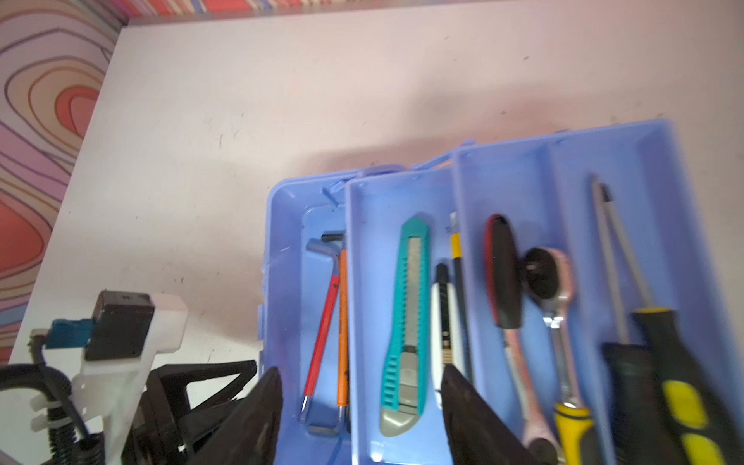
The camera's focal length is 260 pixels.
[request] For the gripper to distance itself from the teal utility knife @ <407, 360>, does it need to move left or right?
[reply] Left
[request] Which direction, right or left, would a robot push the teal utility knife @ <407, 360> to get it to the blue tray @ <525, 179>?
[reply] Right
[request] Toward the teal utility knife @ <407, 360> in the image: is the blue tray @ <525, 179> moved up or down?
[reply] Down
